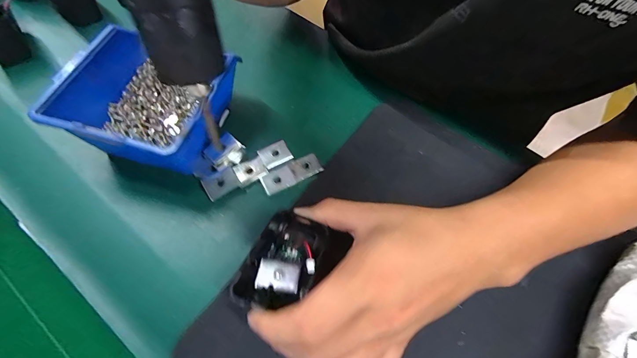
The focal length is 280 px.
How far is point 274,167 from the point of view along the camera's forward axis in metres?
0.253

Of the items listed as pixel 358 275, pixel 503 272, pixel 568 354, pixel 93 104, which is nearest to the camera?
pixel 358 275

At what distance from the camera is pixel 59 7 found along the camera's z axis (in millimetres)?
329

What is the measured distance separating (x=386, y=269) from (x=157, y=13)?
158mm

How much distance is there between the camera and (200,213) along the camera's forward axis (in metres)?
0.239

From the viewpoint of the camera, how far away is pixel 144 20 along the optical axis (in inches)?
4.46

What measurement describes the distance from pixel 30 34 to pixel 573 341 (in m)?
0.582

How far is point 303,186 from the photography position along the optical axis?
25.0 cm

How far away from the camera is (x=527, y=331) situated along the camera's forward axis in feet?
0.677

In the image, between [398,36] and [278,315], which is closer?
[278,315]

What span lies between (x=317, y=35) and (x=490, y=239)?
0.948 ft

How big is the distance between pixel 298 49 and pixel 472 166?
0.742ft

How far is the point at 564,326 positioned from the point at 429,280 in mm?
136

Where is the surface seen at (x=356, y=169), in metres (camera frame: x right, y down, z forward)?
(0.036, -0.009, 0.267)

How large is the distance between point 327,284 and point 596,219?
7.31 inches

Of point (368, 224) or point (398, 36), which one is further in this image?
point (398, 36)

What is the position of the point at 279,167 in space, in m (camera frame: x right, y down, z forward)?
(-0.035, -0.010, 0.253)

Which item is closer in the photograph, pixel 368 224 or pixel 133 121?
pixel 368 224

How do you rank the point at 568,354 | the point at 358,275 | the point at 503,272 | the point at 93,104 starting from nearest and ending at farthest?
1. the point at 358,275
2. the point at 503,272
3. the point at 568,354
4. the point at 93,104

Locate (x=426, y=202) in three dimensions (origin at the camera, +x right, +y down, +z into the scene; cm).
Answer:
(9.5, 2.1, 25.1)

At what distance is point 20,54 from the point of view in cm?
31.0

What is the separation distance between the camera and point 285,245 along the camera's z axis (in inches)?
8.19

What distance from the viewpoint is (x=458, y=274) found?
0.548 ft
